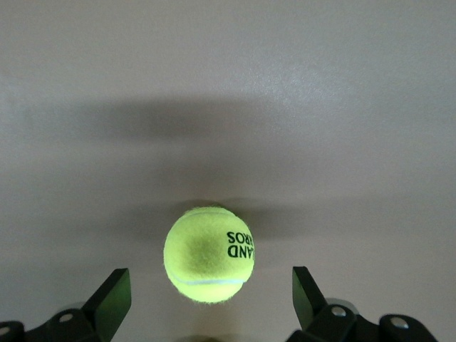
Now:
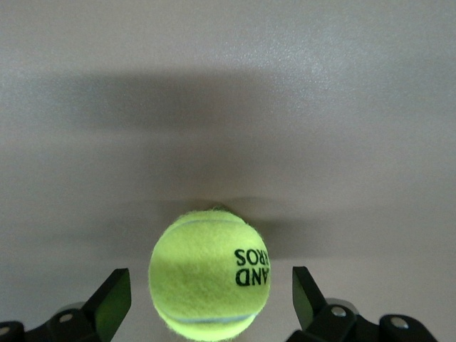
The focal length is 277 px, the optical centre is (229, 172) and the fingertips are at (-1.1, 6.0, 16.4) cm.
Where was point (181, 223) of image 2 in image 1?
[188, 215]
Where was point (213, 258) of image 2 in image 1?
[212, 237]
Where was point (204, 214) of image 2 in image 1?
[205, 208]
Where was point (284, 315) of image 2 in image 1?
[272, 293]
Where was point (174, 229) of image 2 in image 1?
[183, 219]
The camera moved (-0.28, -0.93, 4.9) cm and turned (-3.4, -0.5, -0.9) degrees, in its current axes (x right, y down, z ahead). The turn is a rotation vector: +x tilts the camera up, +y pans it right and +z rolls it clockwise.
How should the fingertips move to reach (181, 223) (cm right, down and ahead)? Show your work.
Match in image 1: (188, 215)
Lens distortion: small
With the camera's turn undone = (188, 215) rotated by (3.4, 0.5, 0.9) degrees = (190, 198)
Shift in y = 198 - 223 = -25 px
Pixels from centre = 198 - 172 = 26 px
Depth = (focal length * move down - pixels from centre * move ahead) / shift = (277 * (-0.93) - 26 * 4.9) / (-25) = (-257.61 - 127.4) / (-25) = -385.01 / (-25) = 15.4 cm
Right of the camera = (x - centre x) * depth / focal length = (181 - 229) * 15.4 / 277 = -2.7 cm
Down from the camera = (y - centre y) * depth / focal length = (223 - 172) * 15.4 / 277 = 2.8 cm
Offset = (right, down, depth) - fingertips = (-2.7, 2.8, 15.4) - (-1.1, 6.0, 16.4) = (-1.6, -3.2, -1.0) cm
Between the fingers? no
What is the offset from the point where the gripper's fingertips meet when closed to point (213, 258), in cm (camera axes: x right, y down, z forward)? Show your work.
Match in image 1: (212, 237)
Lens distortion: small
With the camera's turn undone = (212, 237) rotated by (3.4, 0.5, 0.9) degrees = (214, 220)
Shift in y = 220 - 258 = -38 px
Pixels from centre = 220 - 172 = 48 px
Depth = (focal length * move down - pixels from centre * move ahead) / shift = (277 * (-0.93) - 48 * 4.9) / (-38) = (-257.61 - 235.2) / (-38) = -492.81 / (-38) = 13.0 cm
Right of the camera = (x - centre x) * depth / focal length = (213 - 229) * 13.0 / 277 = -0.8 cm
Down from the camera = (y - centre y) * depth / focal length = (258 - 172) * 13.0 / 277 = 4.0 cm
Offset = (right, down, depth) - fingertips = (-0.8, 4.0, 13.0) - (-1.1, 6.0, 16.4) = (0.3, -2.0, -3.4) cm
Between the fingers? no
